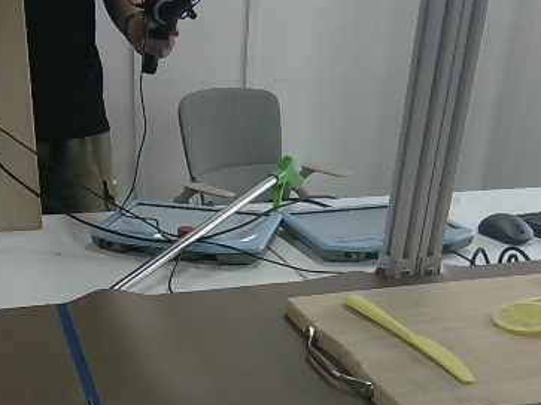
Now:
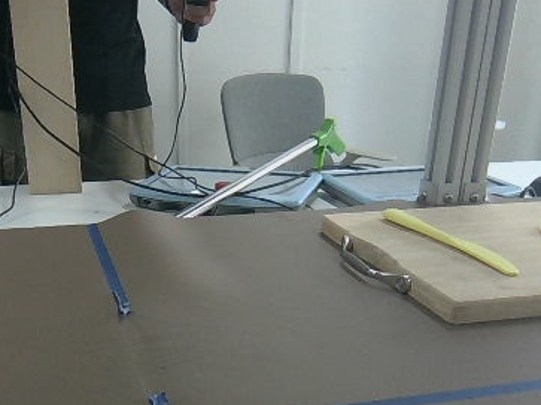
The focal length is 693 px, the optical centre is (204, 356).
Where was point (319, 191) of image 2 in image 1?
[279, 230]
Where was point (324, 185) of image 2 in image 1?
[283, 224]
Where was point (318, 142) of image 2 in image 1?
[277, 180]
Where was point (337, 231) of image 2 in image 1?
[302, 319]
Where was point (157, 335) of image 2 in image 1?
out of view
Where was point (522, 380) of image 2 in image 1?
out of view
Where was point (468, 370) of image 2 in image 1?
out of view
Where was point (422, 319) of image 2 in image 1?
out of view
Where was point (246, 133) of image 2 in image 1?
[203, 148]
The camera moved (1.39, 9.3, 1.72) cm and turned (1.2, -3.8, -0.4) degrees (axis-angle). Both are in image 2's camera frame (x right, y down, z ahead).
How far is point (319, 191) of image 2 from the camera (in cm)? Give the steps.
Same point in image 1: (279, 230)
Lens distortion: small
Without the rotation = (279, 230) rotated by (-1.2, 3.8, 0.4) degrees = (326, 245)
Shift in y = 245 - 191 = 54 px
Pixels from centre = 245 - 356 = -111 px
Depth = (focal length · move down - pixels from centre · move ahead) / shift = (693 · 9.3 - (-111) · 1.72) / 54 = (6444.9 - (-190.92)) / 54 = 6635.82 / 54 = 122.9 cm
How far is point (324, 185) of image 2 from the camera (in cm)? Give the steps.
Same point in image 1: (283, 224)
Lens distortion: small
Without the rotation = (283, 224) rotated by (-1.2, 3.8, 0.4) degrees = (330, 238)
Shift in y = 238 - 185 = 53 px
Pixels from centre = 238 - 356 = -118 px
Depth = (focal length · move down - pixels from centre · move ahead) / shift = (693 · 9.3 - (-118) · 1.72) / 53 = (6444.9 - (-202.96)) / 53 = 6647.86 / 53 = 125.4 cm
